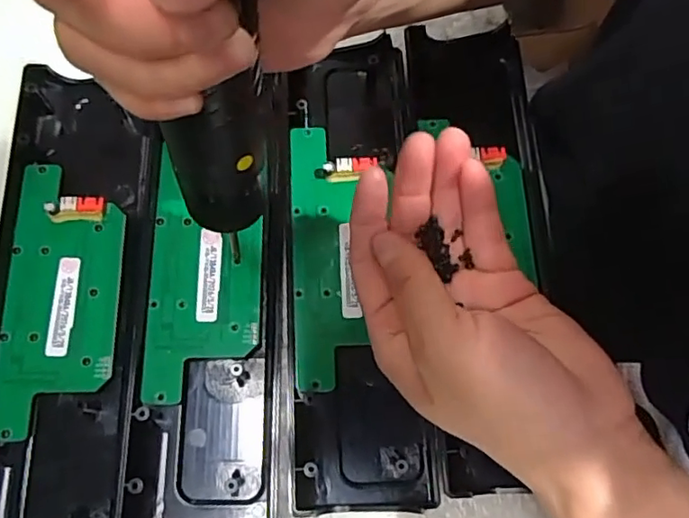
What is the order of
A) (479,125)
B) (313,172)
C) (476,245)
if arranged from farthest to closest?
(479,125), (313,172), (476,245)

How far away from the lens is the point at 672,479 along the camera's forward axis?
0.630ft

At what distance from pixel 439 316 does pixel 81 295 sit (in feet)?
0.585

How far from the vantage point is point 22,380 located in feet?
0.835

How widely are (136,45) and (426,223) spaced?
5.33 inches

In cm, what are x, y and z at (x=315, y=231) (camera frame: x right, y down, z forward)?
(-1.5, -1.4, 28.8)

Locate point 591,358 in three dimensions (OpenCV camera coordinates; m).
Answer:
(0.091, 0.037, 0.209)

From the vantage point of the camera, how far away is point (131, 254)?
0.280 m

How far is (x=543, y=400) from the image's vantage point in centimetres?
18.2

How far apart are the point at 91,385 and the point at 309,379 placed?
0.338 ft

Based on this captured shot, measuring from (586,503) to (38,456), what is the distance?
234 millimetres

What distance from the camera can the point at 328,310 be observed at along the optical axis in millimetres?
277

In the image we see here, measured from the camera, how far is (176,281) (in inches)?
10.82

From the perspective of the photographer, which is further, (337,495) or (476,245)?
(337,495)

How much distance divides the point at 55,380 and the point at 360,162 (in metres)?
0.184

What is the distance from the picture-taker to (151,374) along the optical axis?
0.849 feet

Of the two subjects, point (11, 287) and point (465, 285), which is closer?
point (465, 285)

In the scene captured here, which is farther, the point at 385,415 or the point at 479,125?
the point at 479,125

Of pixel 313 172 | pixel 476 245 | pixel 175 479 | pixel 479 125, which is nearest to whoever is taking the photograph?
pixel 476 245

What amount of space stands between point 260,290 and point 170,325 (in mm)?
47

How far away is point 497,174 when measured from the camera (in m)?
0.305

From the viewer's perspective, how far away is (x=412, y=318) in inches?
8.02

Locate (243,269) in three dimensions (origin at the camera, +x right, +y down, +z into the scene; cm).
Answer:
(-5.1, 0.6, 27.8)
